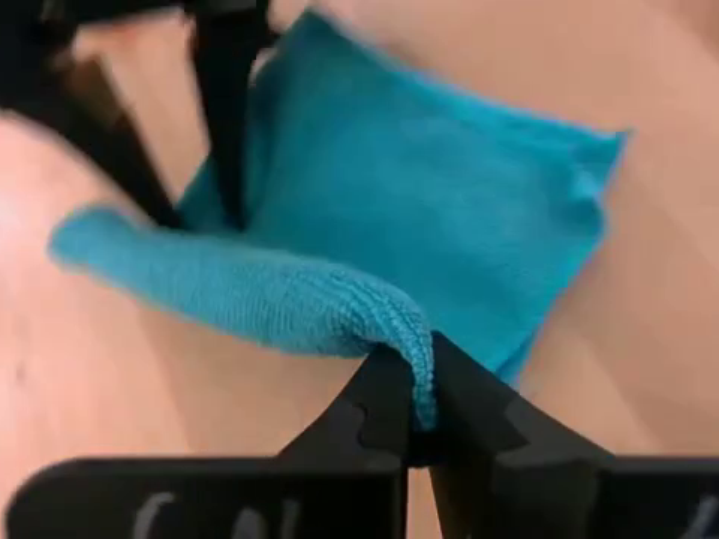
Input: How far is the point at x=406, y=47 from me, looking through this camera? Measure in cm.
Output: 20.0 centimeters
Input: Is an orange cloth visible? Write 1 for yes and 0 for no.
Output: 0
